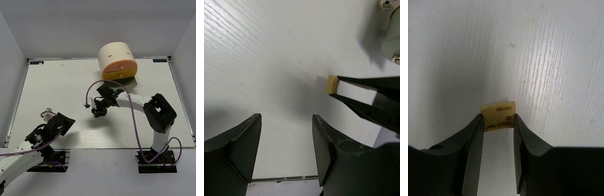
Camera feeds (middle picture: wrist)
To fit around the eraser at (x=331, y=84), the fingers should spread 1.8 centimetres.
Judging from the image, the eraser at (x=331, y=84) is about 3.2 centimetres long.
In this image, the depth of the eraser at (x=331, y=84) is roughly 27.6 centimetres.
